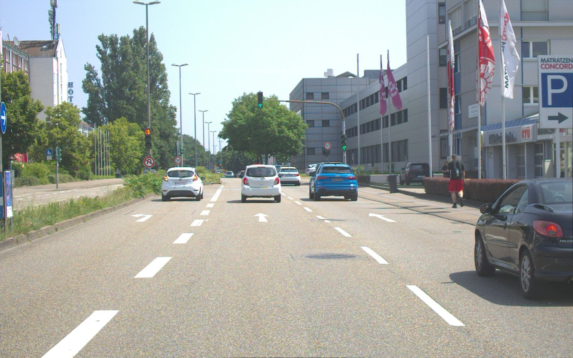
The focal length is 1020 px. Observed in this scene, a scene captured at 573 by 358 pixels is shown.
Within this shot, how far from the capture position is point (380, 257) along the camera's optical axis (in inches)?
666

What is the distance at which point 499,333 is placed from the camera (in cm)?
950

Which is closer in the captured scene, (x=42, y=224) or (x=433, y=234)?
(x=42, y=224)

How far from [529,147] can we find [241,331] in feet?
164

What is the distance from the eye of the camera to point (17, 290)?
12.3 m

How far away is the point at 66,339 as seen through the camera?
8.88 metres

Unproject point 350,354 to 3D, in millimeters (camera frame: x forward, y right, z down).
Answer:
(8314, 535, 1444)

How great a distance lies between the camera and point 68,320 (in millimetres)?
9866

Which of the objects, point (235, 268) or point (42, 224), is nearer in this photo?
point (235, 268)

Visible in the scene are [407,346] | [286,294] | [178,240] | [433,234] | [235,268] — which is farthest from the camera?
[433,234]

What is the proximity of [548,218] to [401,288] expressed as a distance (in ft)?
7.35

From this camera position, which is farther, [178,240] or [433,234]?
[433,234]

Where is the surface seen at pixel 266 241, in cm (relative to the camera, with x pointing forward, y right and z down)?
(2029, -35, 131)

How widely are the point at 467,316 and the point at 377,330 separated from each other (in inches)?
55.5

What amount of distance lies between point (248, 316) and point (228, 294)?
182 cm

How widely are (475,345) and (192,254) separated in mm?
9050

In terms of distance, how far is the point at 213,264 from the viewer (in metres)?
15.6

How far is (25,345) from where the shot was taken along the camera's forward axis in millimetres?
8734

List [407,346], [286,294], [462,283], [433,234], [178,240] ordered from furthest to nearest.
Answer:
[433,234]
[178,240]
[462,283]
[286,294]
[407,346]

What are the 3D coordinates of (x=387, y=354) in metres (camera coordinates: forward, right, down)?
(8.35, 0.84, 1.45)

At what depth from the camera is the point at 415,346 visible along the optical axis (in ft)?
28.7

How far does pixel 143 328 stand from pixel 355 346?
2.09 metres

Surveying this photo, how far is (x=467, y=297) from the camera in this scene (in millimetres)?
12124
